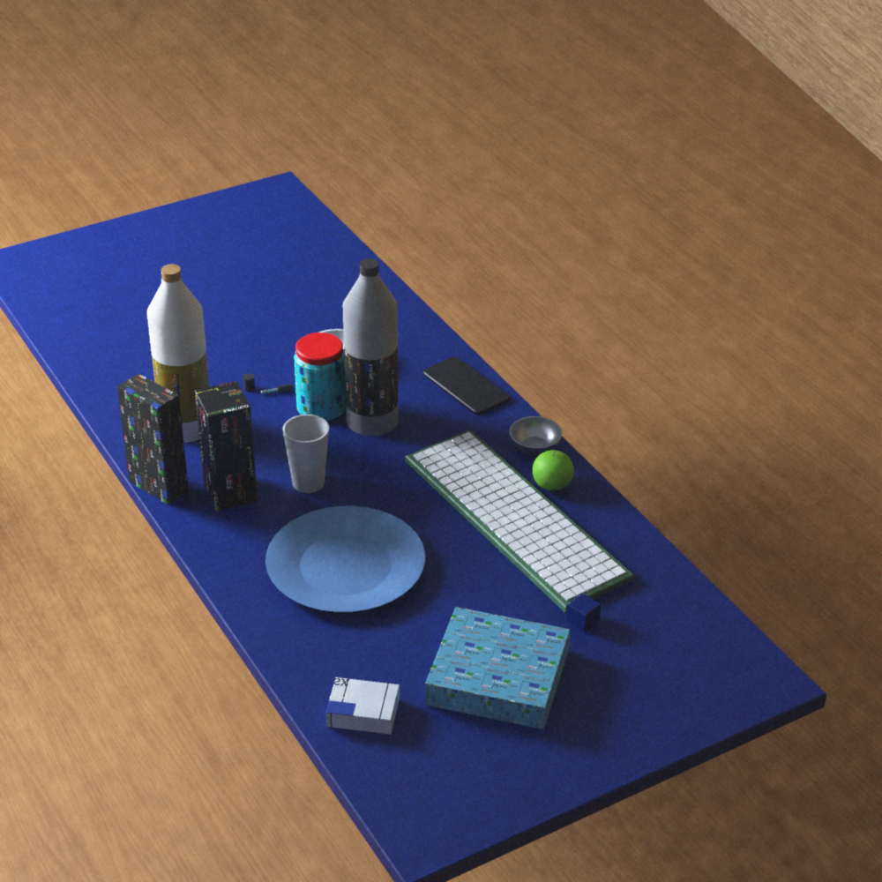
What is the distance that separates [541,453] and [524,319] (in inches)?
71.61

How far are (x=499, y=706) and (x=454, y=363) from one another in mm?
845

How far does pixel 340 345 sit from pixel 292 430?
0.20 meters

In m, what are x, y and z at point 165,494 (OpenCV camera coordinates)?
(-0.436, 0.084, 2.831)

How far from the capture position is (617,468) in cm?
422.2

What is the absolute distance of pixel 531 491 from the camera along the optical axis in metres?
2.85

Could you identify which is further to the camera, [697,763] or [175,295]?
[175,295]

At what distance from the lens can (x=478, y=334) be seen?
15.286 ft

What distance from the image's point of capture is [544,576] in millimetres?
2690

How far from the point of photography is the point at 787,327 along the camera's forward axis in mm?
4696

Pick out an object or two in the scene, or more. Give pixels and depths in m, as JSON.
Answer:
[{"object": "keyboard", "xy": [519, 519], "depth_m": 2.793}, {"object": "bottle", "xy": [370, 354], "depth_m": 2.886}]

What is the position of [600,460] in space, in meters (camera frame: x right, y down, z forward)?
(0.378, 0.047, 4.245)

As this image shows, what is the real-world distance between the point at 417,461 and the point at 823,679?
121.6 centimetres

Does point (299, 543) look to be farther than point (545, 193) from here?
No

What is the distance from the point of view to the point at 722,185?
17.335 feet

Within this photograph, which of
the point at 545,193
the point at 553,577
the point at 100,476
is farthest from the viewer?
the point at 545,193

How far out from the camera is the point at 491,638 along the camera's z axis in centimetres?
254.7

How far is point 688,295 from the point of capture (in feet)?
15.80
